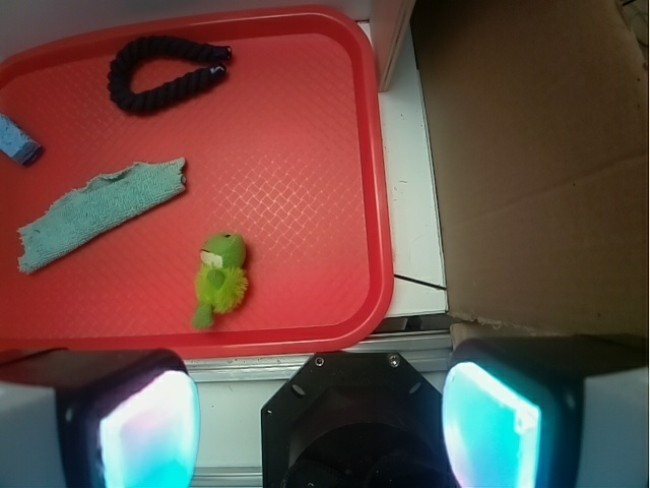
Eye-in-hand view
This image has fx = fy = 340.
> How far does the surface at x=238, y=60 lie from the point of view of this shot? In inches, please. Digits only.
12.6
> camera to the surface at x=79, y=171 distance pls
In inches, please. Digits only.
12.2
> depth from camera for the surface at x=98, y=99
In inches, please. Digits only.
12.4
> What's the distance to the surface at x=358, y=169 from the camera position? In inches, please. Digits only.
12.3
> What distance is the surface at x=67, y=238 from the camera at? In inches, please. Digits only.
11.9
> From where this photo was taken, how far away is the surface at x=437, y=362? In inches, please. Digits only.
11.7
